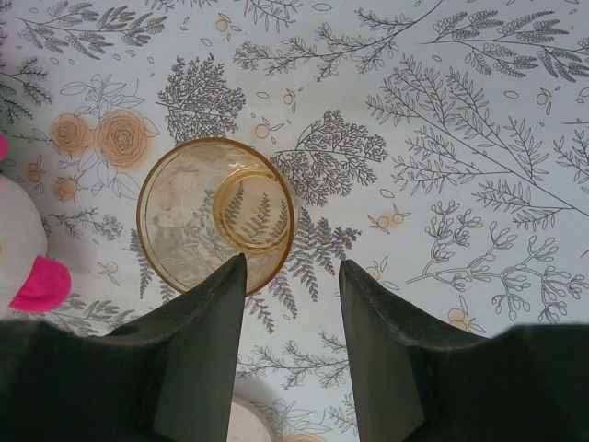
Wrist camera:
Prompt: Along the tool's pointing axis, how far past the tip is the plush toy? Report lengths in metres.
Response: 0.034

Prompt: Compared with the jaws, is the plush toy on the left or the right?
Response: left

